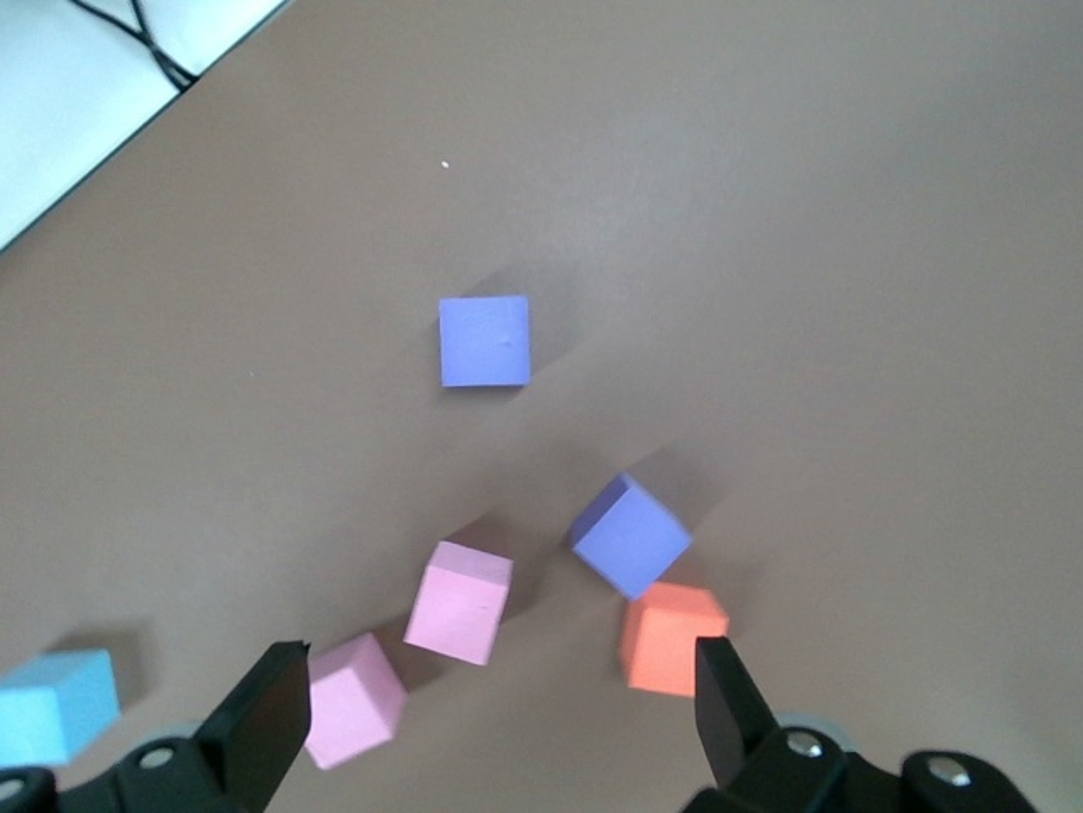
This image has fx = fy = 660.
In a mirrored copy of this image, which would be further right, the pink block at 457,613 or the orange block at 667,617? the pink block
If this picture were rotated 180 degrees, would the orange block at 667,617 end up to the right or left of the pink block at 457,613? left
